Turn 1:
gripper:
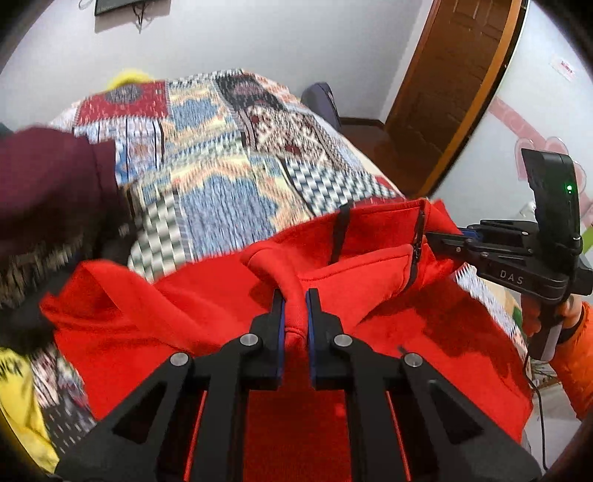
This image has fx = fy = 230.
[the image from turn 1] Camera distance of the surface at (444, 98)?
1237mm
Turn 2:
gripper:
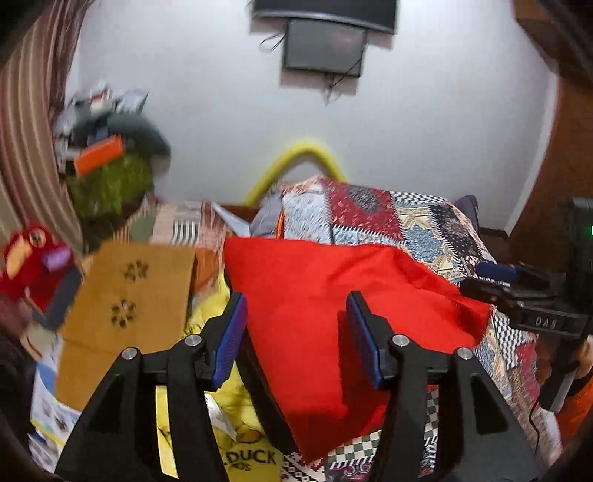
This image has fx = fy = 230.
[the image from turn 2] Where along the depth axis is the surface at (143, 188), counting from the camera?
1144mm
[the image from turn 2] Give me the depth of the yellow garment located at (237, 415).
250mm
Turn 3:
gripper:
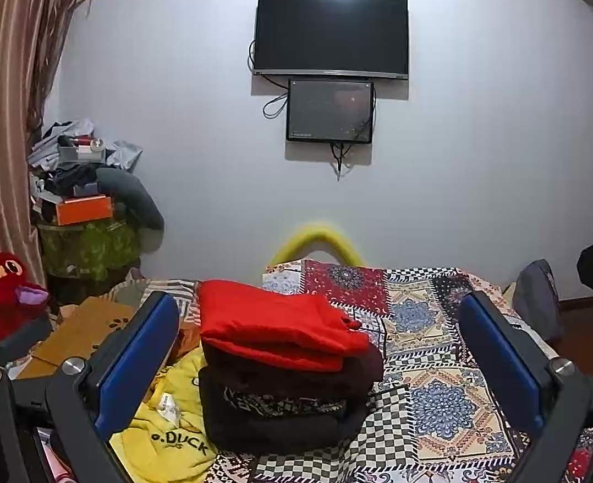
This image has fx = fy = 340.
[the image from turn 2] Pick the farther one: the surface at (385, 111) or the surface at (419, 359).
the surface at (385, 111)
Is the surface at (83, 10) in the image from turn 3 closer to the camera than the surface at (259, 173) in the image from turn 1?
no
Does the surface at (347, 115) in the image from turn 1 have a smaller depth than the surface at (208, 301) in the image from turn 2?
no
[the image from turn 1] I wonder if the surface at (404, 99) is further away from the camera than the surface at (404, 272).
yes
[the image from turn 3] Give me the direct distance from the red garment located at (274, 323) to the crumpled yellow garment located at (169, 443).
268mm
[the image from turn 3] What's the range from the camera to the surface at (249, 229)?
1719mm
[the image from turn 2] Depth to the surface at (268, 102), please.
1048mm
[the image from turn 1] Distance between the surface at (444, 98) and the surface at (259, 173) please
1807mm
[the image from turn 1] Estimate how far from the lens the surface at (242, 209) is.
269mm
